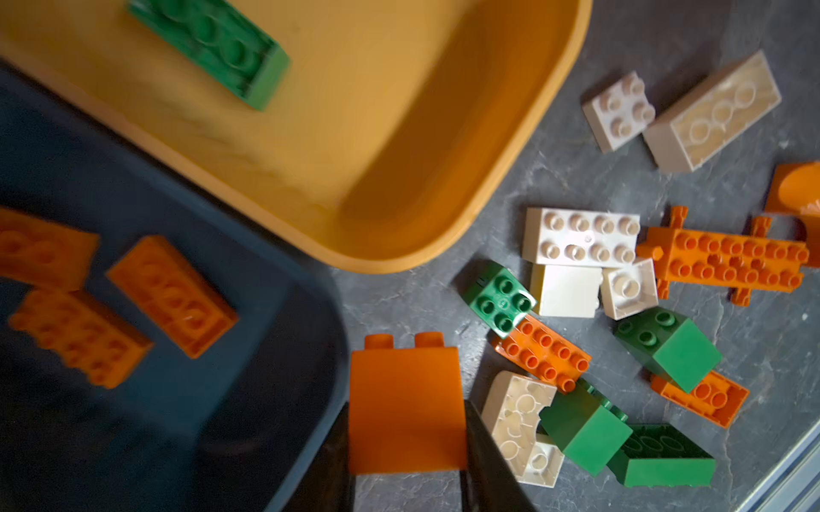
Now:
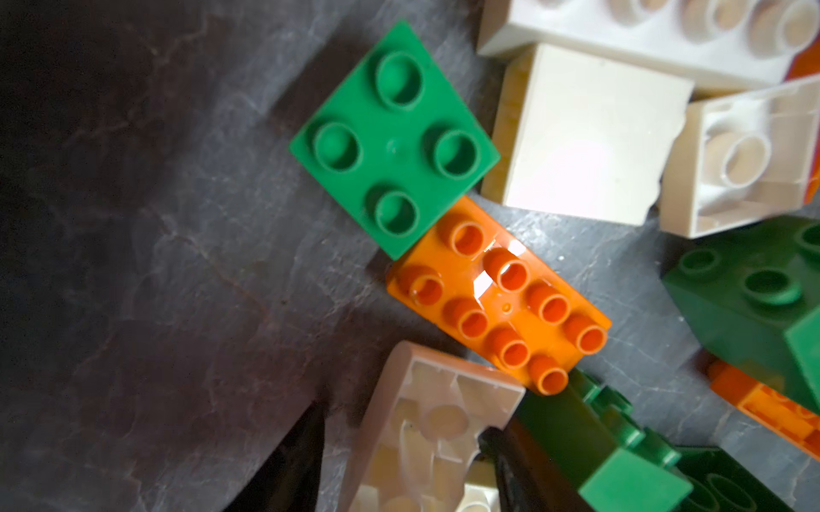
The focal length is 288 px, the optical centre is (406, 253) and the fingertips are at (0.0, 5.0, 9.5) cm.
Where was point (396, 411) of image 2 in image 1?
[505, 402]
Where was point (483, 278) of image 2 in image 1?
[534, 342]
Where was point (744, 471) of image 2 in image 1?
[681, 434]
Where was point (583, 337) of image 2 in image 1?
[578, 364]
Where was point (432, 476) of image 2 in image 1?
[521, 431]
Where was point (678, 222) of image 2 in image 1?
[610, 313]
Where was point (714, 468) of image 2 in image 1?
[665, 434]
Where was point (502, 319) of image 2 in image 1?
[543, 358]
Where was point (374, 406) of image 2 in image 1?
[490, 402]
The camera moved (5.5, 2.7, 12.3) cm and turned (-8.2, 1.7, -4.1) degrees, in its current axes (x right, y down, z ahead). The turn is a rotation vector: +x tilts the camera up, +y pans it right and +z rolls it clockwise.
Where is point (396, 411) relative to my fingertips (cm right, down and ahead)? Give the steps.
In image 1: (505, 402)
Lens distortion: small
Without the rotation = (505, 402) rotated by (8.2, -1.7, 4.1) degrees = (481, 358)
Disparity in x = 481 − 396 = 85 px
Pixels from centre = 481 − 406 = 75 px
Depth = (focal length × move right − pixels from centre × move ahead) / disparity = (288 × 5.5 − 75 × 12.3) / 85 = (1584 − 922.5) / 85 = 661.5 / 85 = 7.8 cm
Right of the camera ≈ -0.3 cm
Down from the camera ≈ 4.0 cm
Offset = (right, down, depth) − fingertips = (-0.3, 4.0, 7.8) − (0.0, 5.0, 9.5) = (-0.3, -1.0, -1.7) cm
Is that point where the fingertips would close? maybe
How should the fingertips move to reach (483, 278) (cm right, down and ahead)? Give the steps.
In image 1: (534, 342)
Lens distortion: small
Without the rotation = (534, 342) rotated by (8.2, -1.7, 4.1) degrees = (515, 306)
Disparity in x = 515 − 483 = 32 px
Pixels from centre = 515 − 406 = 109 px
Depth = (focal length × move right − pixels from centre × move ahead) / disparity = (288 × 5.5 − 109 × 12.3) / 32 = (1584 − 1340.7) / 32 = 243.3 / 32 = 7.6 cm
Right of the camera = (x − centre x) × depth / focal length = (483 − 406) × 7.6 / 288 = 2.0 cm
Down from the camera = (y − centre y) × depth / focal length = (278 − 253) × 7.6 / 288 = 0.7 cm
Offset = (right, down, depth) − fingertips = (2.0, 0.7, 7.6) − (0.0, 5.0, 9.5) = (2.0, -4.3, -1.9) cm
Is that point where the fingertips would close? no
